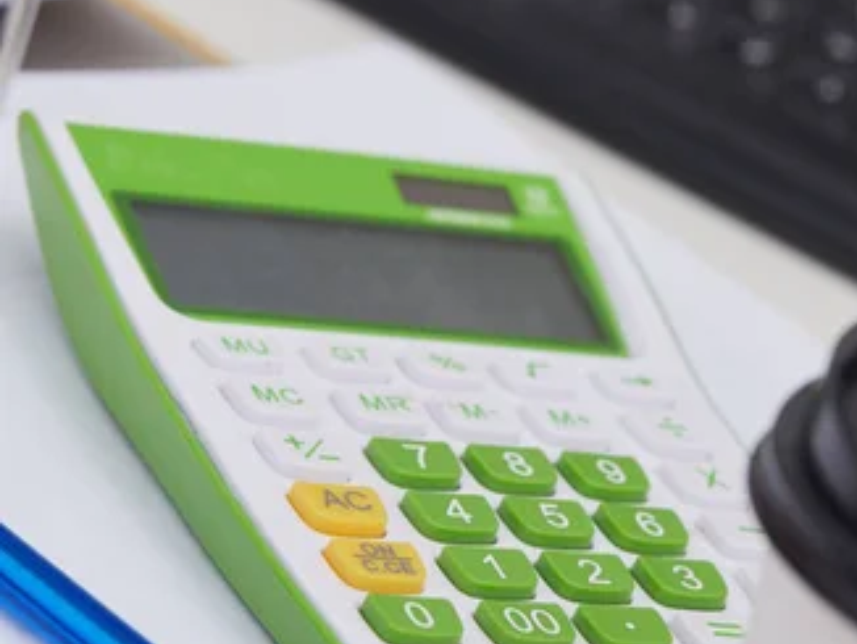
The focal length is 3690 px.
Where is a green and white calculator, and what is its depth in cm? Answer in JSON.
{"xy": [411, 427], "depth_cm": 63.1}
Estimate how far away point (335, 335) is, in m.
0.651
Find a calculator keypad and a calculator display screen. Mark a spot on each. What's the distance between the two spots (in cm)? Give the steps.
Calculator keypad: at (503, 513), depth ~ 61.8 cm
Calculator display screen: at (366, 274), depth ~ 67.6 cm
Offset across the image ~ 4.8 cm
Depth offset = 67.6 - 61.8 = 5.8 cm
Straight-line distance = sqrt(offset across the image**2 + depth offset**2) = sqrt(4.8**2 + 5.8**2) = 7.5 cm
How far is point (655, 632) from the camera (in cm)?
60.3
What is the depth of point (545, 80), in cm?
85.0
